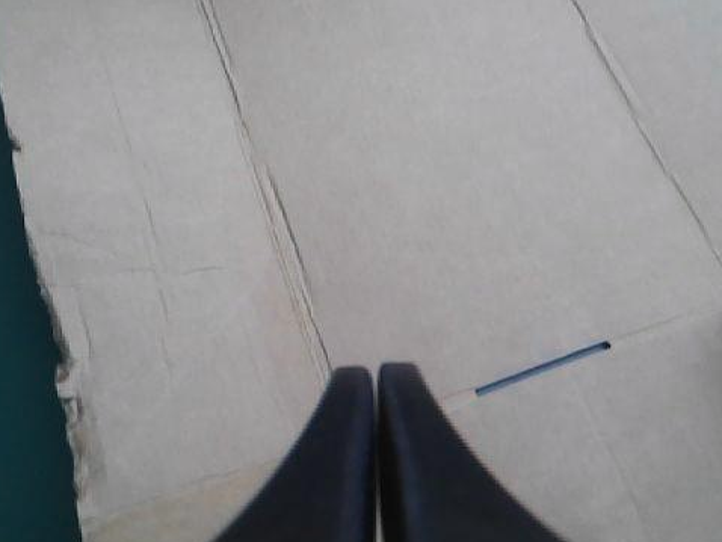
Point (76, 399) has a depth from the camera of 287mm.
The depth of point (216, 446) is 293mm.
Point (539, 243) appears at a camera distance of 318mm.
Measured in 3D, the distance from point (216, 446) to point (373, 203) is 120mm.
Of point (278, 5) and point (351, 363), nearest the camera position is point (351, 363).
